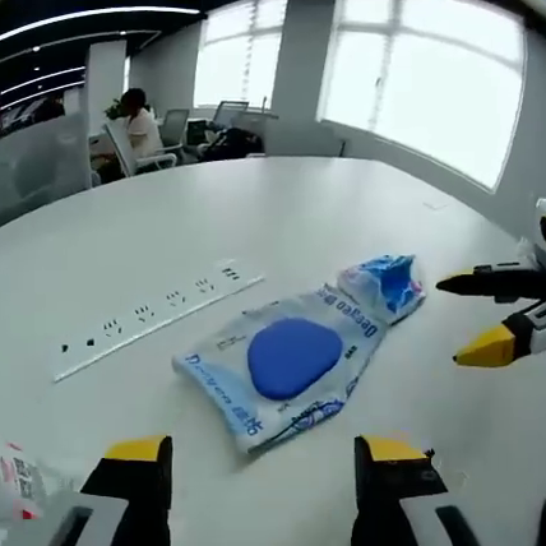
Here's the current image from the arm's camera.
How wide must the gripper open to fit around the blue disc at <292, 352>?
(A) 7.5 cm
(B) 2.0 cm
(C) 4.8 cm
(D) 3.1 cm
(A)
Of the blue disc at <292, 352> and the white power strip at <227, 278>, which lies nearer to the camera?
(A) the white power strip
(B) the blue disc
(B)
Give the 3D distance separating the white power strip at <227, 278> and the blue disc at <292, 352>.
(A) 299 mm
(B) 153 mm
(B)
